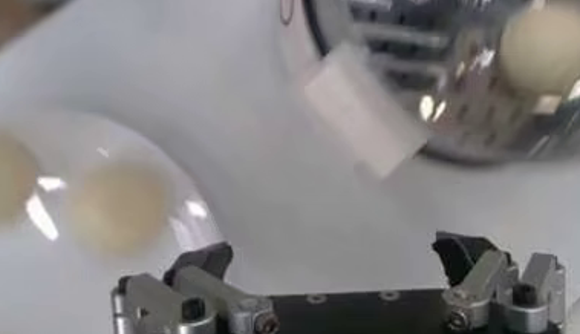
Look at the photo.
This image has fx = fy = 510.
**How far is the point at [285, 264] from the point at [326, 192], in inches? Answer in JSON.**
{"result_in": 3.3}

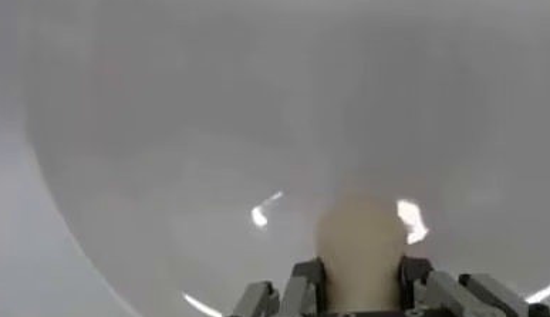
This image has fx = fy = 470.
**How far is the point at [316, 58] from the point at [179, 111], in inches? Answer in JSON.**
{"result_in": 2.9}

